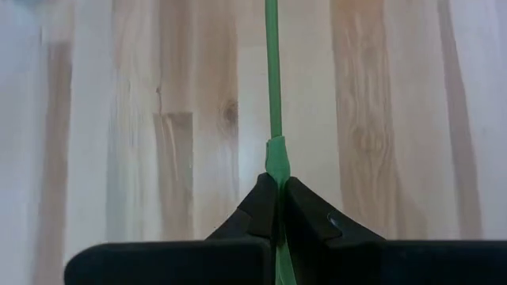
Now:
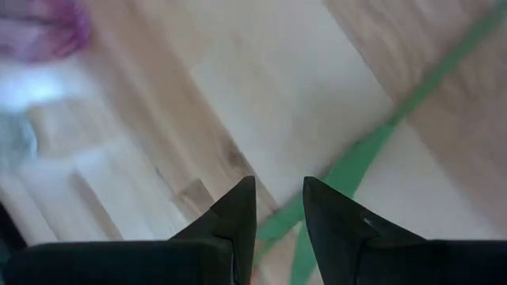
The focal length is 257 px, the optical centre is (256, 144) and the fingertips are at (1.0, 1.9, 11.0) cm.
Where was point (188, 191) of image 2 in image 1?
[174, 116]
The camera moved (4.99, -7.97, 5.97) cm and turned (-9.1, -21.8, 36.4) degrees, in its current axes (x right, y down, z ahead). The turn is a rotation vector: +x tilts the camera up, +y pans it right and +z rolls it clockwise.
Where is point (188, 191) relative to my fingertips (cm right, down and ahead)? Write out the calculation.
Match in image 1: (174, 116)
Lens distortion: small
Corrected for the turn = (174, 116) rotated by (9.1, 21.8, -36.4) degrees = (255, 102)
Shift in y = 102 - 191 = -89 px
Pixels from centre = 102 - 144 = -42 px
Depth = (focal length · move down - pixels from centre · move ahead) / shift = (257 · (-7.97) - (-42) · 5.97) / (-89) = (-2048.29 - (-250.74)) / (-89) = -1797.55 / (-89) = 20.2 cm
Right of the camera = (x - centre x) · depth / focal length = (188 - 256) · 20.2 / 257 = -5.3 cm
Down from the camera = (y - centre y) · depth / focal length = (191 - 144) · 20.2 / 257 = 3.7 cm
Offset = (right, down, depth) - fingertips = (-5.3, 3.7, 20.2) - (1.0, 1.9, 11.0) = (-6.3, 1.8, 9.2) cm
Would the fingertips close on that exact spot? no
